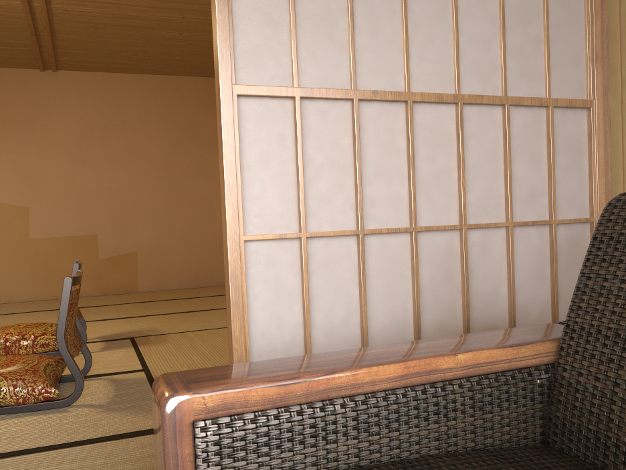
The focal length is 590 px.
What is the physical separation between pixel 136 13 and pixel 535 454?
194 inches

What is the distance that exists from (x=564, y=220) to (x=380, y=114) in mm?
1396

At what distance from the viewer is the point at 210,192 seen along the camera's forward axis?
23.4 feet

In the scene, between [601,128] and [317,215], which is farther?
[317,215]

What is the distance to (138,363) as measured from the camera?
3.23 metres

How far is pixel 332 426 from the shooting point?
80 centimetres

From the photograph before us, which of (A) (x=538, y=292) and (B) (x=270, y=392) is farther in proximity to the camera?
(A) (x=538, y=292)

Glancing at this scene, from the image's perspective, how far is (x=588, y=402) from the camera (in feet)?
2.75

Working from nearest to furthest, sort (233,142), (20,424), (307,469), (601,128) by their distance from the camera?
(307,469) < (233,142) < (601,128) < (20,424)

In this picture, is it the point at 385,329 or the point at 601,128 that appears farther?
the point at 385,329

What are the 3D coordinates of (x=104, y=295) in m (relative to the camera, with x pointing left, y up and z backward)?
(2.35, -0.68, -6.67)

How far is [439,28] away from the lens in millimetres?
3065

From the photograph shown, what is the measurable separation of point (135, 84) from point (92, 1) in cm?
223

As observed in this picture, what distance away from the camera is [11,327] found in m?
3.62

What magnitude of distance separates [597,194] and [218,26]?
1025 millimetres

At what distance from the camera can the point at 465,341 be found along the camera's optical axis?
0.95m

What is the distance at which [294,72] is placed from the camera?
1.23m

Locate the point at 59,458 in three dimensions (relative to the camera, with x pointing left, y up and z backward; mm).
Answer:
(821, -724, -1903)

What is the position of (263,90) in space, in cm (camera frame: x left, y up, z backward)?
(10, 29, -120)

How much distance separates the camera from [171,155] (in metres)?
6.96

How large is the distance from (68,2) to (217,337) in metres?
2.87

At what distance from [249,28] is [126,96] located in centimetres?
464

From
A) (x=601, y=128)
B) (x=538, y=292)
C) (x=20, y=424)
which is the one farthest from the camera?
(x=538, y=292)
